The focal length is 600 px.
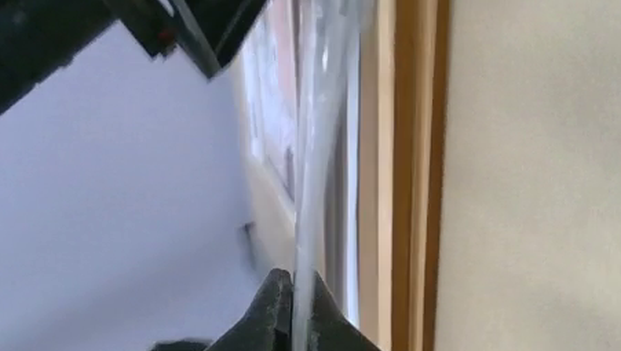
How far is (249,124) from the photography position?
600 millimetres

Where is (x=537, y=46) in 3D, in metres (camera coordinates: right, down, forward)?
(0.060, -0.034, 0.161)

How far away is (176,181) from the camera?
0.777 metres

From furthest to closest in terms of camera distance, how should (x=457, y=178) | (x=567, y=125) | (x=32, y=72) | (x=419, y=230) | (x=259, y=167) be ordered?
(x=259, y=167)
(x=32, y=72)
(x=419, y=230)
(x=457, y=178)
(x=567, y=125)

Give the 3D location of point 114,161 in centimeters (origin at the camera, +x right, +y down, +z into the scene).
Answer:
(-24.5, -1.6, 74.8)

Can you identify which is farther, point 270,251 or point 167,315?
point 167,315

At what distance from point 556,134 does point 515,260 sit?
1.86 inches

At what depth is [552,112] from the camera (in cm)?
16.0

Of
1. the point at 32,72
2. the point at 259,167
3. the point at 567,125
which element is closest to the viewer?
the point at 567,125

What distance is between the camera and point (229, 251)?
82.6 cm

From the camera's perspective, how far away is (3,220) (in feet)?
2.391

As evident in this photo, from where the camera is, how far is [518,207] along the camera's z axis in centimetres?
18.3

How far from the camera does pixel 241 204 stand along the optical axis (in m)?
0.810

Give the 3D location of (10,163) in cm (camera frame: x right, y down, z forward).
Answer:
(-36.2, -1.5, 71.3)

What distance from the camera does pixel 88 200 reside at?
0.752m

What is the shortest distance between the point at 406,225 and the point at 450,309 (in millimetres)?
45

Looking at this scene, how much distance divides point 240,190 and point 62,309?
11.21 inches

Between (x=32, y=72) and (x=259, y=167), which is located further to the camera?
(x=259, y=167)

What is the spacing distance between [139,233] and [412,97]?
61.6cm

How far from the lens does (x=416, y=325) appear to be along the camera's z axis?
276mm

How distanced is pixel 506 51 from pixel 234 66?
0.477 meters

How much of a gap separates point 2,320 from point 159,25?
619 millimetres

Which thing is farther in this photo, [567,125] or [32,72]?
[32,72]
